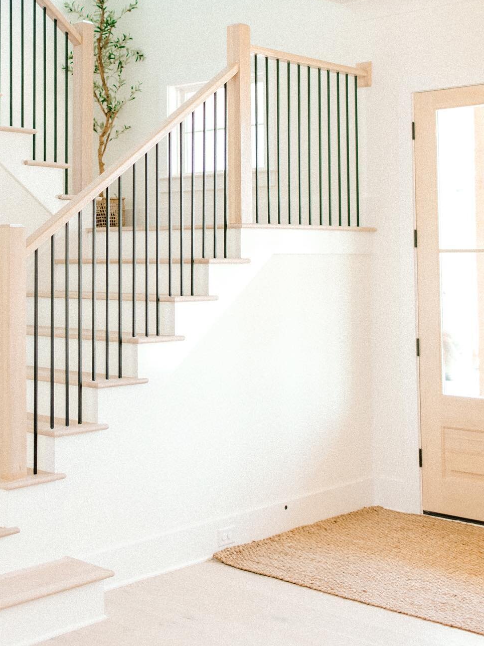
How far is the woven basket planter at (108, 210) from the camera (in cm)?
665.2
